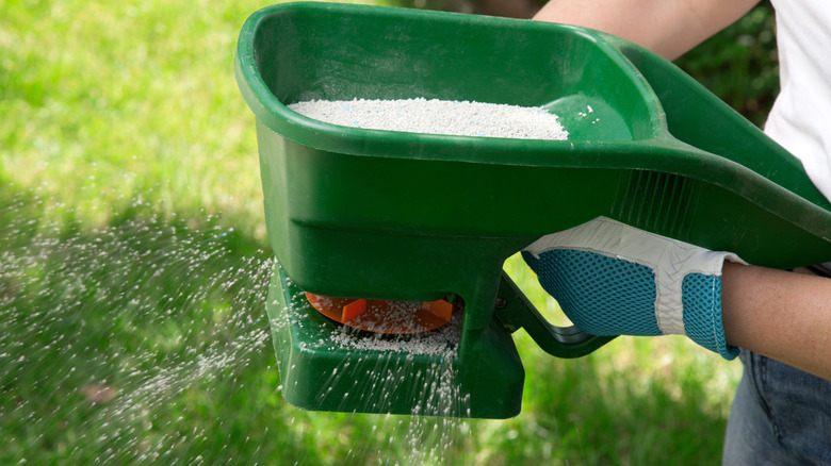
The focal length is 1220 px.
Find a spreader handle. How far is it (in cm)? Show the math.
Pixel: (541, 327)
Opposite edges: (497, 298), (589, 352)
Span in the image = √((589 − 497)² + (352 − 298)²) = 107 px
Real span ≈ 7.2 cm
Depth = focal length × real span / span in the image = 1220 × 7.2 / 107 = 82.1 cm
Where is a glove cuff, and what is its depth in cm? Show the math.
Pixel: (705, 314)
Opposite edges: (694, 273), (721, 356)
Span in the image = √((721 − 694)² + (356 − 273)²) = 87 px
Real span ≈ 5.1 cm
Depth = focal length × real span / span in the image = 1220 × 5.1 / 87 = 71.5 cm
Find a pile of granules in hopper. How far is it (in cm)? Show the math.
Pixel: (438, 117)
Opposite edges: (289, 106), (561, 126)
Span in the image = √((561 − 289)² + (126 − 106)²) = 273 px
Real span ≈ 17.0 cm
Depth = focal length × real span / span in the image = 1220 × 17.0 / 273 = 76.0 cm
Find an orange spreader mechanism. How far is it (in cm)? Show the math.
Pixel: (384, 313)
Opposite edges: (311, 304), (450, 318)
Span in the image = √((450 − 311)² + (318 − 304)²) = 140 px
Real span ≈ 8.5 cm
Depth = focal length × real span / span in the image = 1220 × 8.5 / 140 = 74.1 cm
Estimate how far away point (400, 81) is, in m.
0.793
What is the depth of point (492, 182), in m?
0.641
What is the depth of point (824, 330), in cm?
71.6
